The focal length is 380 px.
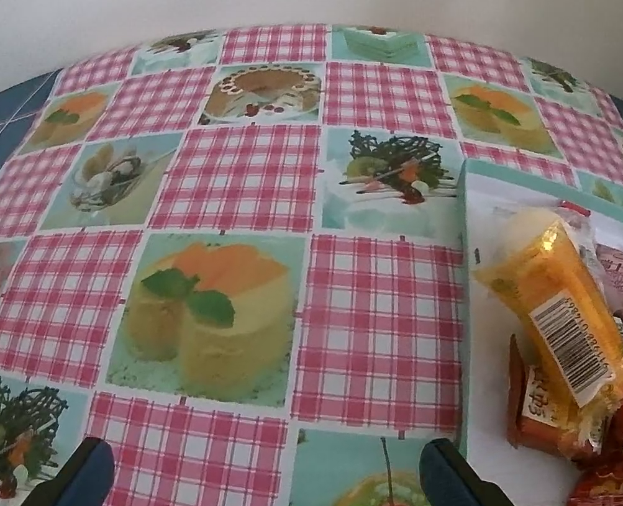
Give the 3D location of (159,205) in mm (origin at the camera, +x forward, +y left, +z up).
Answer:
(284, 117, 41)

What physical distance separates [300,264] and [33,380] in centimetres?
20.1

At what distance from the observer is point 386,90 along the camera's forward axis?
370 millimetres

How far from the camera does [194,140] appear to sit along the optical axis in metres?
0.331

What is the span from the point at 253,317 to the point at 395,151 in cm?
18.7

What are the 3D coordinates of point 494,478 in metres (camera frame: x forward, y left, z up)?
(0.164, -0.105, -0.115)

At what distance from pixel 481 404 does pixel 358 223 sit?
143 mm

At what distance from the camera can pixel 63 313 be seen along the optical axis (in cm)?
23.0

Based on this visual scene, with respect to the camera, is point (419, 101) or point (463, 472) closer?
point (463, 472)

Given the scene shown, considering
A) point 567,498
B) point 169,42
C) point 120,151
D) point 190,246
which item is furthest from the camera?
point 169,42

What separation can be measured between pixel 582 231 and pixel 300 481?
0.887ft

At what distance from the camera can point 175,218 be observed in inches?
10.83

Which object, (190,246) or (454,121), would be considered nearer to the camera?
(190,246)

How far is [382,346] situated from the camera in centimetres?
21.3

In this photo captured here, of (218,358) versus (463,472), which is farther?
(218,358)

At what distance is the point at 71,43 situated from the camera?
483 millimetres

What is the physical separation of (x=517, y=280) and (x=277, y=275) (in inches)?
5.61

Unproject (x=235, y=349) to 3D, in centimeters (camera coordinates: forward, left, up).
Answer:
(21.3, 4.4, -5.5)

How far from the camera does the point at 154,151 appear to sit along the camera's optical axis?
1.072 feet

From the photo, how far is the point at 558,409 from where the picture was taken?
161mm

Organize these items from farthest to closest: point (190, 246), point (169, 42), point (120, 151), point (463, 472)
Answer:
point (169, 42) > point (120, 151) > point (190, 246) > point (463, 472)

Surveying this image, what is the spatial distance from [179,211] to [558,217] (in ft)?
0.888

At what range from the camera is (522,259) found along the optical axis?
179 millimetres
